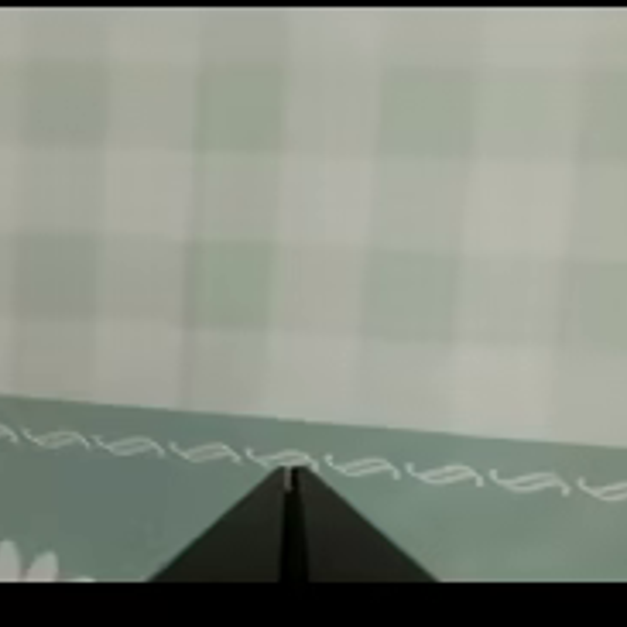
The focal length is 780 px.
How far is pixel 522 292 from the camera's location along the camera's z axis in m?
0.337

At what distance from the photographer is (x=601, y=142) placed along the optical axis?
330 mm

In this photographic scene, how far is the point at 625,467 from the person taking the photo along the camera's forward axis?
33.6 cm

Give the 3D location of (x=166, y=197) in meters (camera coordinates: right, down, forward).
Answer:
(-0.067, -0.053, 0.356)

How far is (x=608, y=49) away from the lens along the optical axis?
32.9 centimetres

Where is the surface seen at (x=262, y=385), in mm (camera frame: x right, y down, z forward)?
(-23, 33, 353)

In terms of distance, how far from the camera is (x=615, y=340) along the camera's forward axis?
0.333 meters

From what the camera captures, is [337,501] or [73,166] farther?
[73,166]

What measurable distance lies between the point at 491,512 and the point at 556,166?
150 mm

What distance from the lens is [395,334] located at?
1.132 feet

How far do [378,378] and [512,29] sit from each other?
0.514 feet

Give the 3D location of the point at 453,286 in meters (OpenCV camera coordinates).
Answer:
(0.060, -0.012, 0.341)

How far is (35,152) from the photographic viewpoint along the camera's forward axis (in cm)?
36.4

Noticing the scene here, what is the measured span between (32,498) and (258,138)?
0.658ft

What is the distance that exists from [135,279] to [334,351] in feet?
0.319

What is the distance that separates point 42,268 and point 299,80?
147 mm

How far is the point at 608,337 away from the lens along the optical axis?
333mm

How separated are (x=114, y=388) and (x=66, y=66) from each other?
15.0 centimetres

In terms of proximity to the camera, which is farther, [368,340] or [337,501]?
[368,340]

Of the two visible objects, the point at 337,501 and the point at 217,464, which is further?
the point at 217,464

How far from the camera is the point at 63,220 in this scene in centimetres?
36.3
